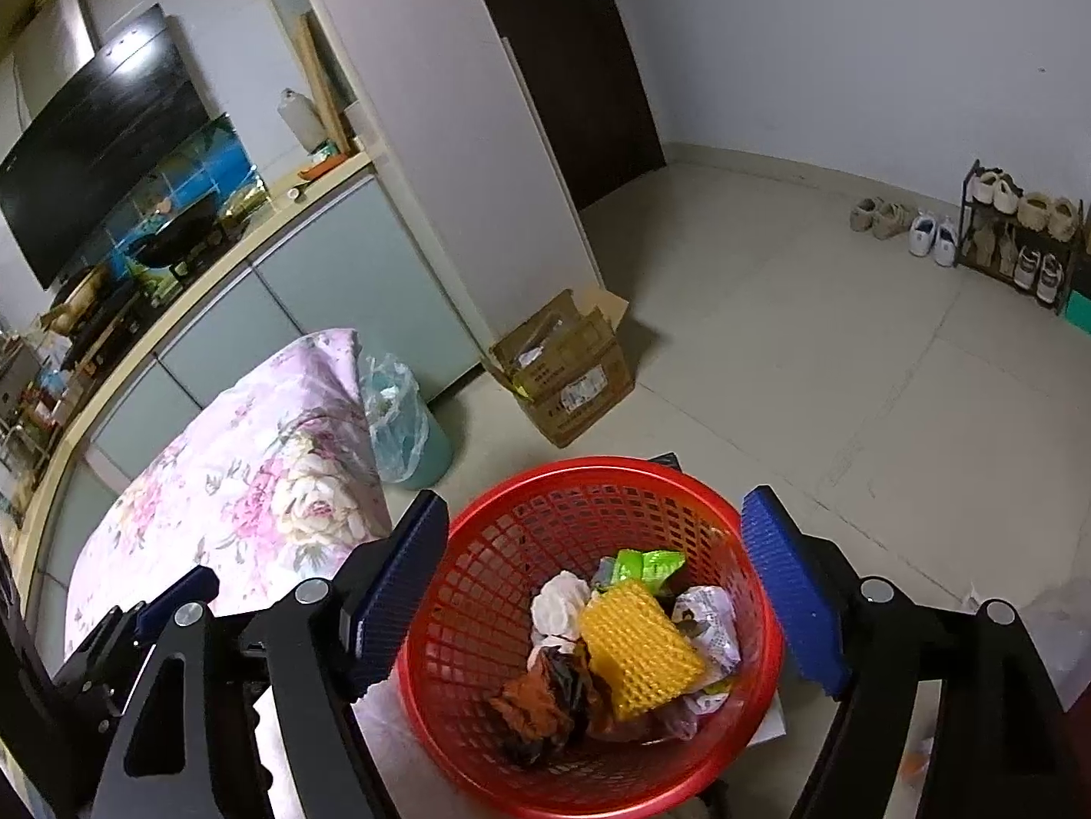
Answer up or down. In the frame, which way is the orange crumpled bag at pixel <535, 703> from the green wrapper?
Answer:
down
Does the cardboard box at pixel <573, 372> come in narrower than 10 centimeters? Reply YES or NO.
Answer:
NO
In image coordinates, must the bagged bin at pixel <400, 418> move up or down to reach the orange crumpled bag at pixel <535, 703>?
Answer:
down
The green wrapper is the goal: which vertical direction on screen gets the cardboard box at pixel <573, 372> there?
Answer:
down
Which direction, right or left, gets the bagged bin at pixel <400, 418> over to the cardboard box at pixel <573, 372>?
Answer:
right
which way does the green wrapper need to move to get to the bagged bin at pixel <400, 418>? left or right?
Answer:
left
